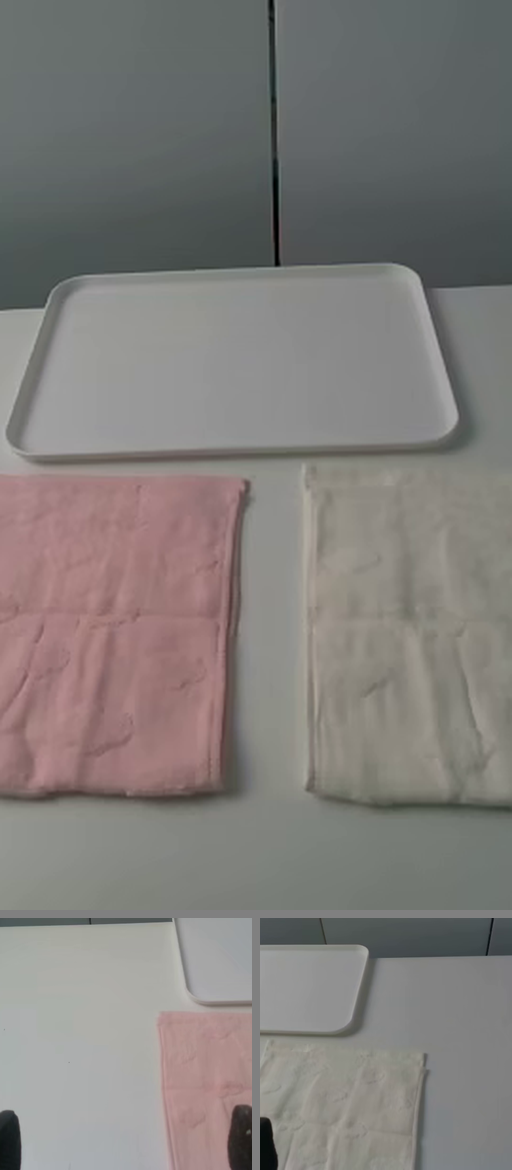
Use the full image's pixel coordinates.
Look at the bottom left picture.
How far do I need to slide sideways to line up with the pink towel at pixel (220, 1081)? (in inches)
5.2 inches right
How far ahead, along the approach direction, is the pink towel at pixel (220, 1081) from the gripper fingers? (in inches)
approximately 10.2 inches
